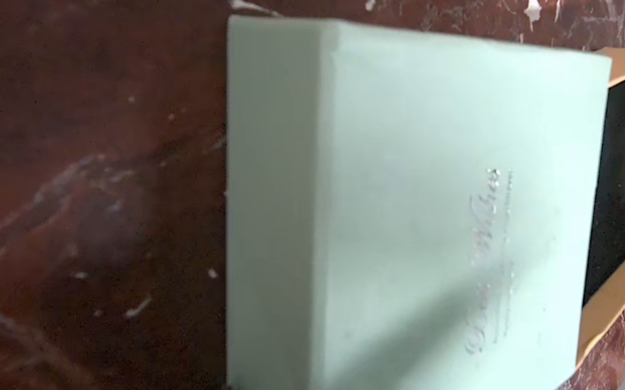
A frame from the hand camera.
**Along the viewing direction, how far away is point <520, 336>? Use inches.**
4.5 in.

**Check whether the distance from the camera to point <573, 197> is below 2.4 in.**
No.

**I wonder if point <125, 365> is further away from the camera than point <301, 266>.**
Yes.

**Distance from point <321, 228> to point <211, 24>? Use inches.**
1.7 in.

**What is the depth value of point <211, 24>? Use inches.**
3.8 in.

**I need the actual distance from point <301, 266> to point <125, 365>, not the on-screen one. Use inches.**
1.6 in.

**Say the depth of point <321, 228>. Use inches.**
3.1 in.

